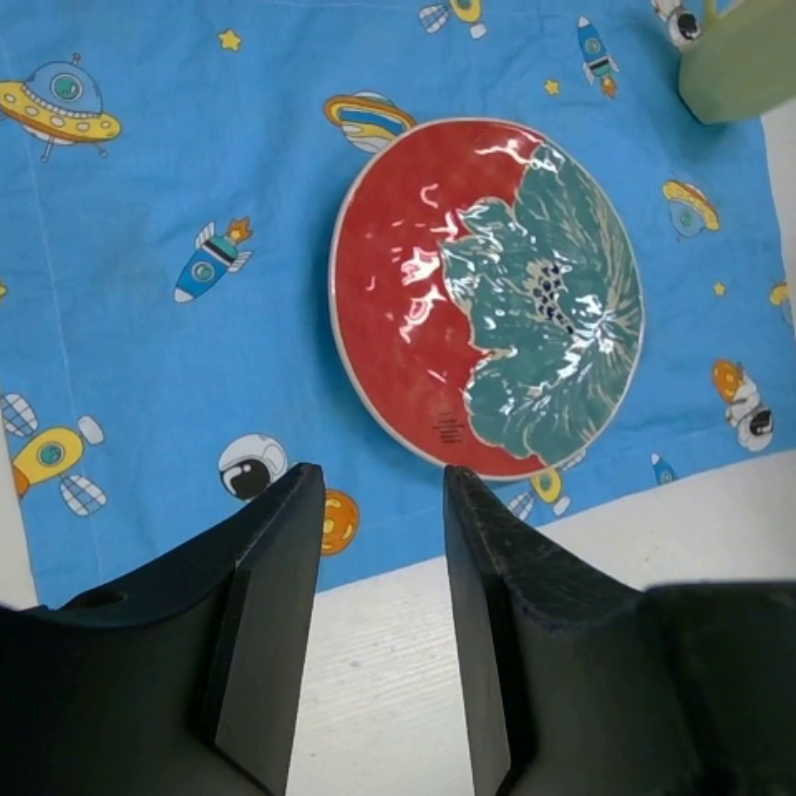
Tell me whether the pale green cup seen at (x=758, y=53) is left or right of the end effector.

right

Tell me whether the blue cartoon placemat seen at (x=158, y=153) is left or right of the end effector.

left

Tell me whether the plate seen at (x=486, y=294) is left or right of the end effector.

right

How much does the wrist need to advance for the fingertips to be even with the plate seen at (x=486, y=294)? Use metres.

0.220

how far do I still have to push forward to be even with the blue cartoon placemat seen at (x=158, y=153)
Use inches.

9.0

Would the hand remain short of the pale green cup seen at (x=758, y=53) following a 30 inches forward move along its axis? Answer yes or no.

no

